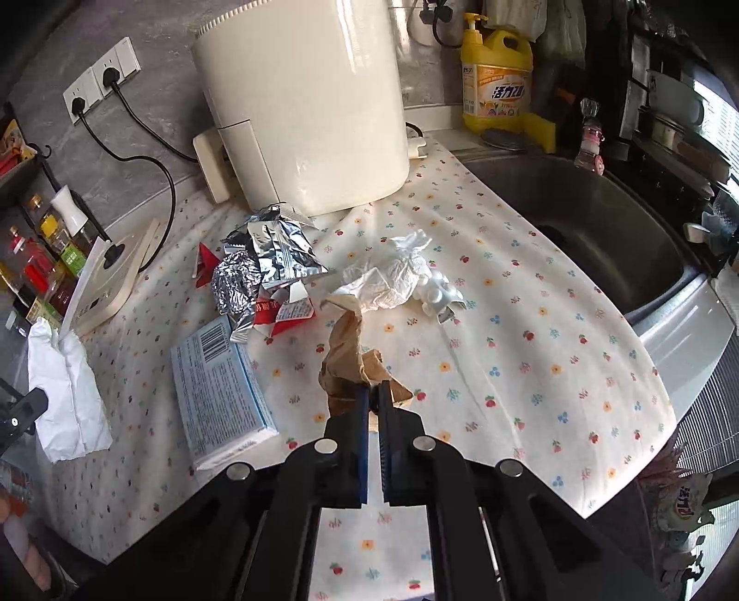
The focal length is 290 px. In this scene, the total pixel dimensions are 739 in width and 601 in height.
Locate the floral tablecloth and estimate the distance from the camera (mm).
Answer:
[530,333], 180 mm

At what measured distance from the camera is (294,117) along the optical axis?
203 millimetres

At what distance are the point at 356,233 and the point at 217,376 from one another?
0.18m

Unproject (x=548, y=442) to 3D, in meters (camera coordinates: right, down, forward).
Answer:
(0.112, 0.078, 0.139)

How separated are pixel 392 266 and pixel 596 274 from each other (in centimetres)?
43.3

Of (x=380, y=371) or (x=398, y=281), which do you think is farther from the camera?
(x=398, y=281)

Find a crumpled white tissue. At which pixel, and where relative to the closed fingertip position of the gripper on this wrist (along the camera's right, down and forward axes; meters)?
(396, 273), offset (0.018, -0.067, 0.065)

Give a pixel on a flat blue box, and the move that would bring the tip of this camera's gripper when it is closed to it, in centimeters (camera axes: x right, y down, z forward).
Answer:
(216, 383), offset (-10.7, 1.0, 4.4)

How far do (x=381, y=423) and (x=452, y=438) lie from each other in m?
0.09

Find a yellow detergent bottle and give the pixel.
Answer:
(497, 78)

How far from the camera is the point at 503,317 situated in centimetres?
19.5

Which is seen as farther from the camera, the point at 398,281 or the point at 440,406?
the point at 398,281

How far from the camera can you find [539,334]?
17.8 cm

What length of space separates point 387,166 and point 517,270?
0.17 meters

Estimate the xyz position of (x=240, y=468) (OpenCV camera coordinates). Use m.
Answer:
(-0.036, 0.042, 0.065)

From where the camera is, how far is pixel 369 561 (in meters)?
0.12

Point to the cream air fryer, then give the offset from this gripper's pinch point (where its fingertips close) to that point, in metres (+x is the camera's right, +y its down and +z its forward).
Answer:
[300, 101], offset (-0.061, -0.225, 0.062)

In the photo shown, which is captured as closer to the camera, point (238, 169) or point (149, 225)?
point (238, 169)

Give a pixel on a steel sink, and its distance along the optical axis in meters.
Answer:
(587,217), 0.382 meters

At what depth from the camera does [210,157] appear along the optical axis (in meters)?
0.29

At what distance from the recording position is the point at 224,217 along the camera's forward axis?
1.090 ft

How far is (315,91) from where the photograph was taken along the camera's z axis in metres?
0.19

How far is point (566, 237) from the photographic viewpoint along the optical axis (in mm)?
420
